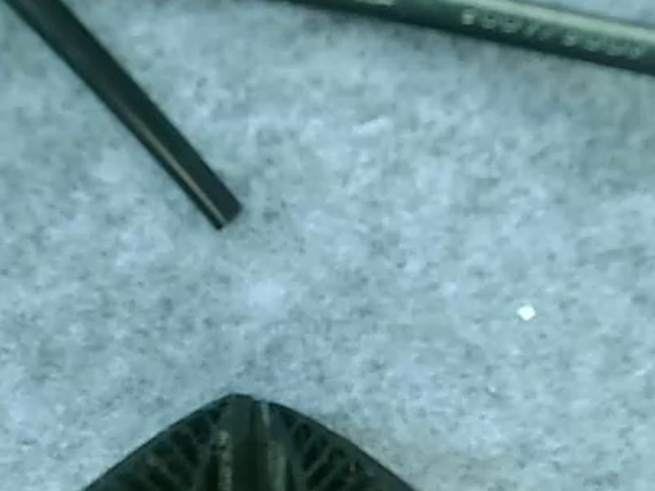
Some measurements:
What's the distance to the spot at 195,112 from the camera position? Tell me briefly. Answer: About 9.5 cm.
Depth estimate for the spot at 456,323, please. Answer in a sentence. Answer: Its depth is about 10.5 cm.
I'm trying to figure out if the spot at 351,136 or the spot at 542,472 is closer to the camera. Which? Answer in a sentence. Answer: I'd say the spot at 351,136.
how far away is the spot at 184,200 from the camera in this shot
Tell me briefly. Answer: About 10.0 cm from the camera.
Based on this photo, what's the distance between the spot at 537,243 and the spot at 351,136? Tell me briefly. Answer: Around 2.9 cm, point to point.
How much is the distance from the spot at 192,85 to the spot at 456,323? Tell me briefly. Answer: Around 4.9 cm, point to point.
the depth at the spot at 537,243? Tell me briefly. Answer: 10.0 cm from the camera.
